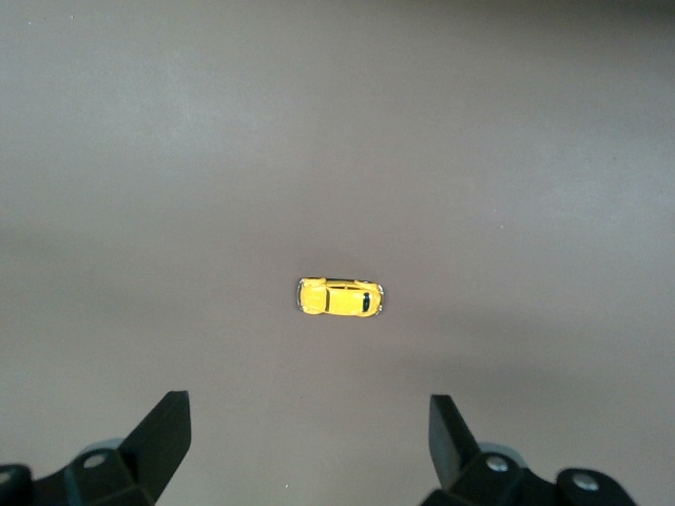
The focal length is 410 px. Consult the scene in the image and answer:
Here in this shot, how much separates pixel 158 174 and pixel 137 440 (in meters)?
0.486

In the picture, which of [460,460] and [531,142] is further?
[531,142]

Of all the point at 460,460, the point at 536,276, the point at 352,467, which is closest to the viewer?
the point at 460,460

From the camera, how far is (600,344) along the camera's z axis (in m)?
0.559

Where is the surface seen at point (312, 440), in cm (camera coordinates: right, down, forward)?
(-4.0, 26.8, 58.6)

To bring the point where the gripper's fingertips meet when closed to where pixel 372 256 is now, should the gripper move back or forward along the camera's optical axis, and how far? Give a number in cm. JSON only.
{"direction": "forward", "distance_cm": 38.4}

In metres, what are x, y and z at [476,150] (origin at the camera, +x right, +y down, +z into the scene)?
(0.176, -0.135, 0.526)

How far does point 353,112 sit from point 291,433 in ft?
1.488

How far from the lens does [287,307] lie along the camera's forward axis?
22.02 inches

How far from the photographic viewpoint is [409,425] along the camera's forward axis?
580 millimetres

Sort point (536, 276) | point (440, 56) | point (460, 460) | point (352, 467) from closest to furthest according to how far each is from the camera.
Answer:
point (460, 460)
point (440, 56)
point (536, 276)
point (352, 467)

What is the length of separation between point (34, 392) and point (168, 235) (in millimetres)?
310

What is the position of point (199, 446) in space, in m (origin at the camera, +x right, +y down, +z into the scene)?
(-0.204, 0.280, 0.590)

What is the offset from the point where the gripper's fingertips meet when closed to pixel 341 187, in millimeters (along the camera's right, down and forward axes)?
(12, -148, 372)

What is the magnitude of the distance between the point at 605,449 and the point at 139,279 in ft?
2.299

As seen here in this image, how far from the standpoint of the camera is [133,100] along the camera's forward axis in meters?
0.524

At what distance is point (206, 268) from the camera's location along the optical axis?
553 mm

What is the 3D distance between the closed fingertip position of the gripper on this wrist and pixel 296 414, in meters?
0.453

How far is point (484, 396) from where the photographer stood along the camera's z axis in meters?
0.572

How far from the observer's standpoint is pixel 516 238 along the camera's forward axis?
21.28 inches

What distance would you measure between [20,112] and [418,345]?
61.2cm

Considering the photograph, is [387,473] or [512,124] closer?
[512,124]

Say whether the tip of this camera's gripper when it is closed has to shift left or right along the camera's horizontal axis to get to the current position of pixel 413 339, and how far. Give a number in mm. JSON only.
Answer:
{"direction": "right", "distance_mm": 113}

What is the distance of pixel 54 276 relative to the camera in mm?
559

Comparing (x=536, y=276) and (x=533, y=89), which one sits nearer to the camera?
(x=533, y=89)

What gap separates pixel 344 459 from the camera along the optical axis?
1.932 feet

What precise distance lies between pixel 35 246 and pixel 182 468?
378 mm
